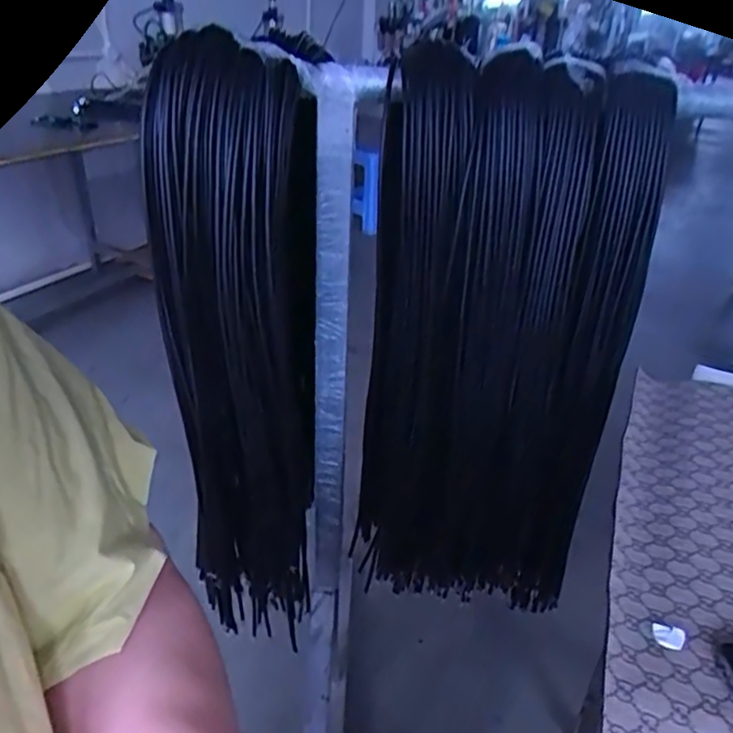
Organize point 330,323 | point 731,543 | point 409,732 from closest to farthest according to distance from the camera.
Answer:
point 731,543 < point 330,323 < point 409,732

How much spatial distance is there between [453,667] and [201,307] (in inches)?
33.39

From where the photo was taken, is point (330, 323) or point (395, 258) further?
point (330, 323)

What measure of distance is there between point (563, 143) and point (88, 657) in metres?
0.498

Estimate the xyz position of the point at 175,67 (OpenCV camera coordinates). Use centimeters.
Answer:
(-16.7, -26.1, 54.9)

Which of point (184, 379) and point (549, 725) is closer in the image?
point (184, 379)

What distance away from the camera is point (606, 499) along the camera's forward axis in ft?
3.937

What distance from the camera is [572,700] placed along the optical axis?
3.529 feet

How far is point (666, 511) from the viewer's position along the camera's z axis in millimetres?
508

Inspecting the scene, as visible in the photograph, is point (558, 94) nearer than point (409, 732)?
Yes

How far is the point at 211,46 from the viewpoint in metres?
0.548

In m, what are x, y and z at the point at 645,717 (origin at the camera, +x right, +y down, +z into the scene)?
(0.160, 0.202, 0.361)

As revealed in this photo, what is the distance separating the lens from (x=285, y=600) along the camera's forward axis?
0.838 metres

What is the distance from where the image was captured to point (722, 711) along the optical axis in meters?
0.359

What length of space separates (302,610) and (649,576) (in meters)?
0.548

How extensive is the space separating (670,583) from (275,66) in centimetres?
51.6

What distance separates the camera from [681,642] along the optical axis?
39.7cm

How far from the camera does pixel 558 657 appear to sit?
1.116 metres

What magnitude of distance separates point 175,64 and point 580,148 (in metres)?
0.356

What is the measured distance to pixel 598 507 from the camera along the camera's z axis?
1210 millimetres

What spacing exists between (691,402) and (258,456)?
0.463m

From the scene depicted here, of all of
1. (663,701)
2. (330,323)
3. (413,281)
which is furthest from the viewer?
(330,323)

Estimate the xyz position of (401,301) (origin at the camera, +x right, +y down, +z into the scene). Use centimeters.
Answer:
(3.7, -6.9, 66.6)
